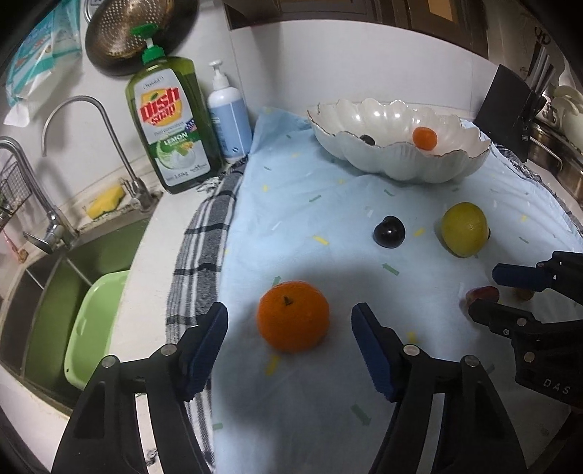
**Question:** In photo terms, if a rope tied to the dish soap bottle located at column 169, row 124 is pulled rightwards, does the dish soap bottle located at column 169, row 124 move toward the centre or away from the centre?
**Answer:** toward the centre

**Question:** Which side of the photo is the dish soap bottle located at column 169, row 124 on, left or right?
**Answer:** left

